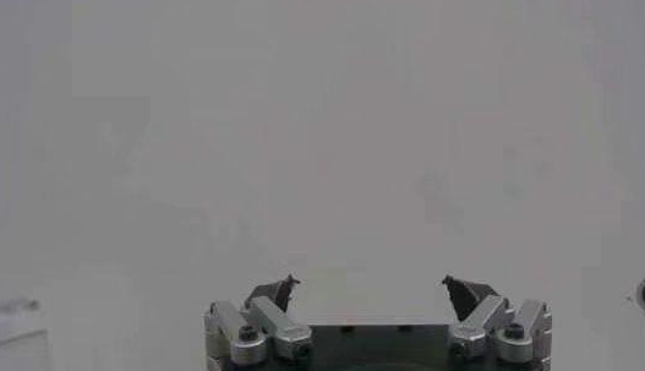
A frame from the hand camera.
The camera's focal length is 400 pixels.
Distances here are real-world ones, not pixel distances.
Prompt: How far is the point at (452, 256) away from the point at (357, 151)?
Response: Just about 7.7 in.

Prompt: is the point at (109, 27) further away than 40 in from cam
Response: no

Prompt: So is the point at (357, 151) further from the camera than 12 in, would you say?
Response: yes

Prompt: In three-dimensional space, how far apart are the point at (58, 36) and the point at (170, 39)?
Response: It comes to 5.9 in.

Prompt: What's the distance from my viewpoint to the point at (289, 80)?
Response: About 22.9 in from the camera.

